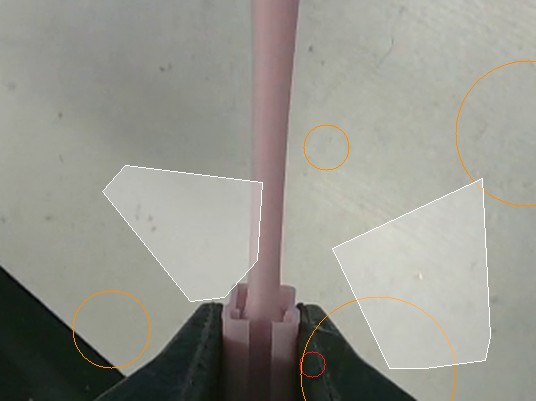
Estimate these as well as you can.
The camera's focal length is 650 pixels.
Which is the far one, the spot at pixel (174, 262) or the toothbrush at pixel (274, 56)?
I'd go with the spot at pixel (174, 262).
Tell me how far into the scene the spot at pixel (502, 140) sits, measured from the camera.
I'd say 338 millimetres.
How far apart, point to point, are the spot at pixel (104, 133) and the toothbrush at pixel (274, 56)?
They're about 366 millimetres apart.
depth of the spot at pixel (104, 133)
The depth is 463 millimetres.
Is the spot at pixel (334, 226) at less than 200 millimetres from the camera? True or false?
false
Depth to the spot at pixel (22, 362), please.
About 524 millimetres from the camera.
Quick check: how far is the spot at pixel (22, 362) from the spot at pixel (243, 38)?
That's roughly 322 millimetres.
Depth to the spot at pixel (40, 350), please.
Maybe 514 millimetres.
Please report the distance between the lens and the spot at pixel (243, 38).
Around 403 millimetres.
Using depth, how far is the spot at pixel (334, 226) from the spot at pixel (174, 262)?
Just about 123 millimetres.
